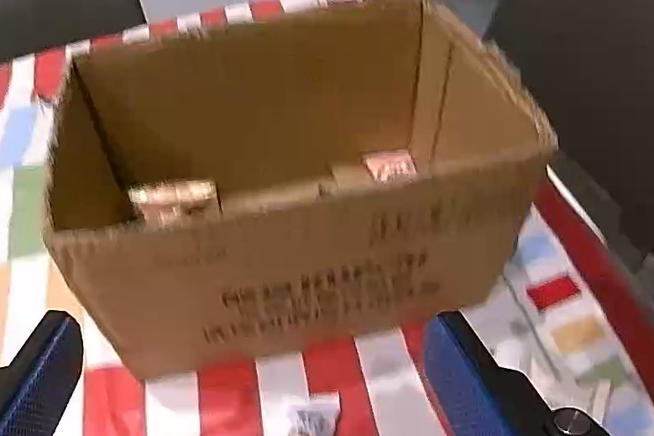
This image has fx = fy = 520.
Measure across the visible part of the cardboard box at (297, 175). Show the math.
Real size ≈ 18.9 cm
Endpoints: (268, 20), (328, 335)
Size in pixels = √((328 − 268)² + (335 − 20)²) = 321 px
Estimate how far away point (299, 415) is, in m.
0.269
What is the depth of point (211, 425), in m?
0.281
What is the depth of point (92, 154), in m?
0.310
